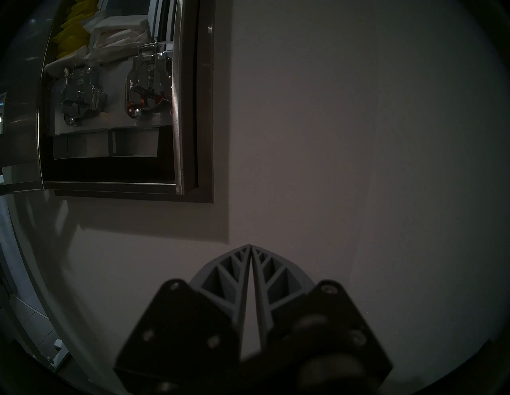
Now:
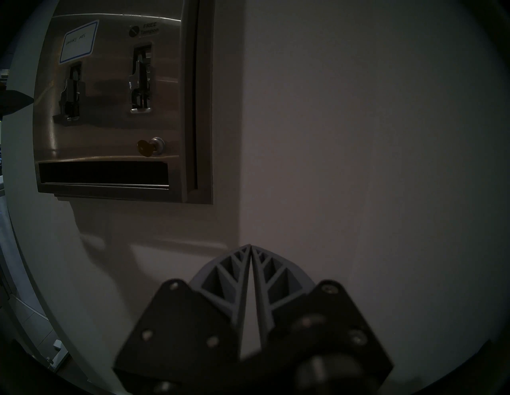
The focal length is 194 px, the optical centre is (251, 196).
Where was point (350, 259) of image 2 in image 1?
[350, 259]
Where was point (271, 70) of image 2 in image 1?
[271, 69]
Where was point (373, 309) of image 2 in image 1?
[373, 309]
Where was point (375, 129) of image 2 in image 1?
[376, 128]
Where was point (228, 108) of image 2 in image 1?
[228, 107]
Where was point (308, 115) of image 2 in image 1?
[308, 115]
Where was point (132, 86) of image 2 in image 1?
[132, 85]
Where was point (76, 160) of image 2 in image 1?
[77, 158]
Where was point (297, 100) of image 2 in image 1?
[297, 99]
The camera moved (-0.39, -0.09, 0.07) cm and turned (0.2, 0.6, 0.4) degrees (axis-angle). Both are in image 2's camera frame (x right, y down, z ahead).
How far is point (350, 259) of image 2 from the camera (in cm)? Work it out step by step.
In image 1: (350, 259)
Lens distortion: small
With the camera's turn undone = (350, 259) rotated by (-0.2, -0.6, -0.4) degrees = (348, 259)
Shift in x = 348 - 350 = -2 px, too small to triangulate
Depth by eye ≈ 32.4 cm
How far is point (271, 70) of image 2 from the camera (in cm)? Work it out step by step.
In image 1: (271, 69)
Lens distortion: too large to triangulate
Depth by eye ≈ 26.5 cm
